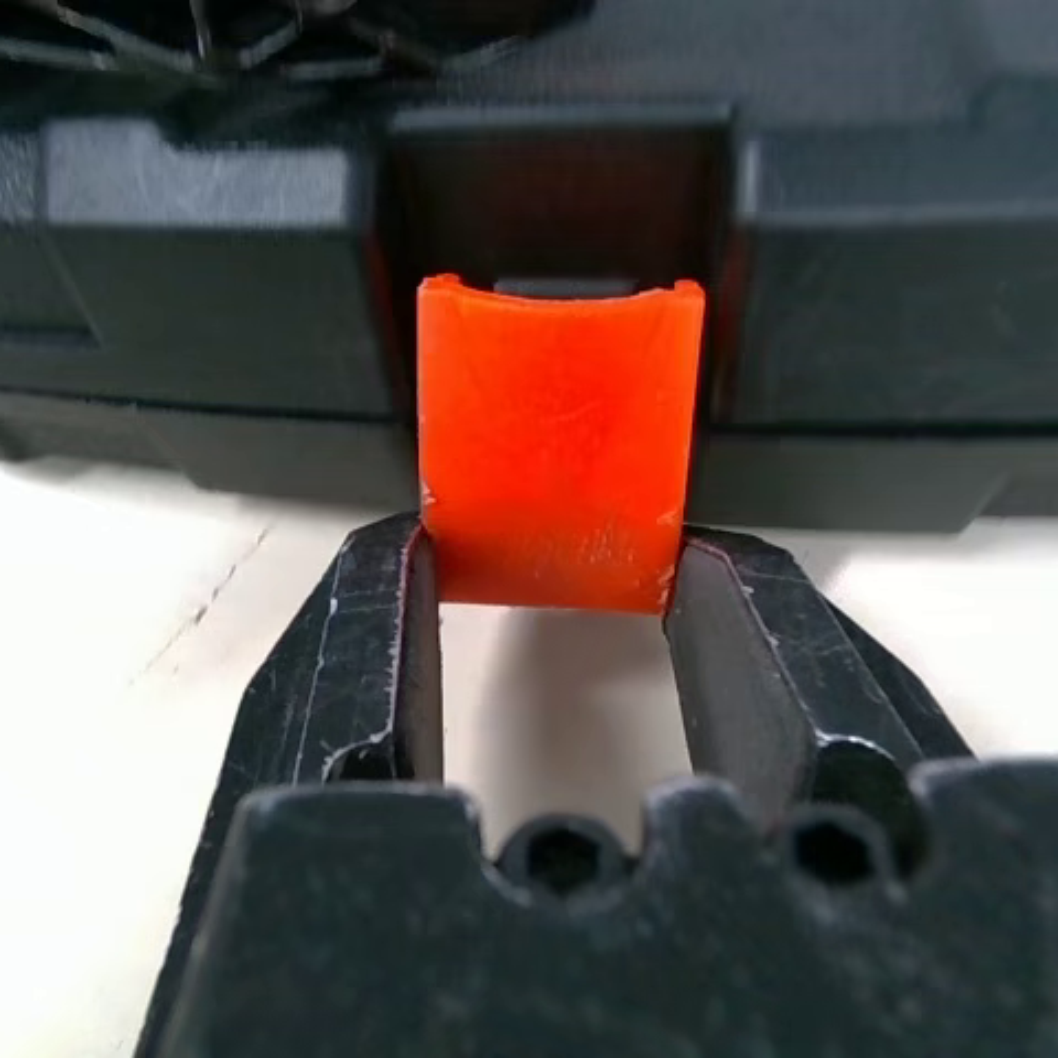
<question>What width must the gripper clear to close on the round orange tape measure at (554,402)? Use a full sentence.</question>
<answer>For the round orange tape measure at (554,402), the width is 2.8cm.</answer>
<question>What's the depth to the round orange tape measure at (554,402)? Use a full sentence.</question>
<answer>The camera sees the round orange tape measure at (554,402) at a depth of 8.9cm.</answer>
